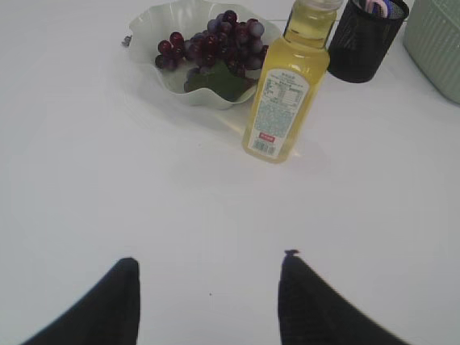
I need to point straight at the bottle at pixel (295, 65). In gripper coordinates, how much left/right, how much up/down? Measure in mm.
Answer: In the gripper frame, pointing the fingers straight at the bottle at pixel (295, 65) calls for a shift of 83mm right and 40mm up.
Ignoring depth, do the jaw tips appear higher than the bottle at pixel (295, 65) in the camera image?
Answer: No.
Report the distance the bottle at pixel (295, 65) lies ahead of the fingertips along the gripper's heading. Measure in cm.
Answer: Along where the gripper points, the separation between its tips and the bottle at pixel (295, 65) is 28.6cm.
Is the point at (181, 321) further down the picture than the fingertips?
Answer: Yes.
